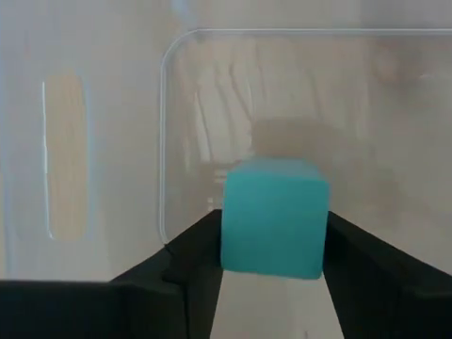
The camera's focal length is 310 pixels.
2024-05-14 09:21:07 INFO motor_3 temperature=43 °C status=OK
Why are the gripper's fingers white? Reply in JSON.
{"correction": "The gripper's fingers are black, not white."}

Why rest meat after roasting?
Resting lets the juices settle back through the meat, so less runs out when it's carved.

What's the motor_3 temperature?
The motor_3 temperature is 43 °C.

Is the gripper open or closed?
Closed on an object

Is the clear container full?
No, the part of the clear container in view looks empty.

